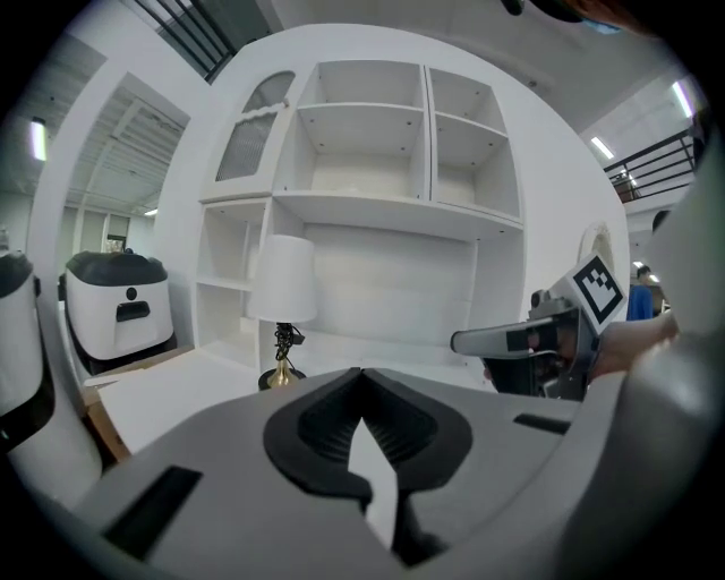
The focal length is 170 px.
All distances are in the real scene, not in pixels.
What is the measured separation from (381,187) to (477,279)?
516 millimetres

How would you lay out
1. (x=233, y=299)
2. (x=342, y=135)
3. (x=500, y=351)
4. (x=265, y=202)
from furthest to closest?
(x=233, y=299)
(x=342, y=135)
(x=265, y=202)
(x=500, y=351)

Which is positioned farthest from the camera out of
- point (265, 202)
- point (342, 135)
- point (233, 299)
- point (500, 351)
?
point (233, 299)

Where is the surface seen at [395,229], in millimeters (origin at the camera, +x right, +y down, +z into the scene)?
(123, -221, 606)

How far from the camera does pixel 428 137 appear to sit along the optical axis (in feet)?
1.165

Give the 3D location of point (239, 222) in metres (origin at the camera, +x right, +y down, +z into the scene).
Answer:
(-0.496, -0.269, 0.578)

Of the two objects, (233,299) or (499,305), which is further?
(233,299)

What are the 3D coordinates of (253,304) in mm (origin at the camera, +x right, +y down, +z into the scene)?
(-226, 31, 318)

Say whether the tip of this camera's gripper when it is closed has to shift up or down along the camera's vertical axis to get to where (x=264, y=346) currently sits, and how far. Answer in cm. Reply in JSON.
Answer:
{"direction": "down", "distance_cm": 11.4}

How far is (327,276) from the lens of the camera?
0.659 m

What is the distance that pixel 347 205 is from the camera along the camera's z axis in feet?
1.442

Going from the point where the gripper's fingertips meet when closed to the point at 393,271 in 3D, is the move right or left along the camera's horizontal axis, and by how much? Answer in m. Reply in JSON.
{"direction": "right", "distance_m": 0.109}

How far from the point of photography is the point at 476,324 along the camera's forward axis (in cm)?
56.2

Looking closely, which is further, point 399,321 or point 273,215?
point 399,321

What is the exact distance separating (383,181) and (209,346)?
902mm

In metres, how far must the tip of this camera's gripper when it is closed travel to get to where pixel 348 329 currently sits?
0.565

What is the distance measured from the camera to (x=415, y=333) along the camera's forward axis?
0.639 meters

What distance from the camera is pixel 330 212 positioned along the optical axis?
50.2 cm

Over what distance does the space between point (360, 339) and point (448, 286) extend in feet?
1.301

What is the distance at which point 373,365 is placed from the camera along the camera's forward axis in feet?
1.911

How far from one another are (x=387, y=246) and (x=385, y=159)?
1.212 ft

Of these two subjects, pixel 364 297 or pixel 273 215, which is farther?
pixel 364 297

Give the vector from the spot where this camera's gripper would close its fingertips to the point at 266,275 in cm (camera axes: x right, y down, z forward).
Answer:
(-20.0, -8.0, 20.6)

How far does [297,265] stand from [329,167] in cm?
53.6

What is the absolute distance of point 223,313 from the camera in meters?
0.564

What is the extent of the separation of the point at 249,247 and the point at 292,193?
0.426 metres

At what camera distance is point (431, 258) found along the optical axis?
0.622 m
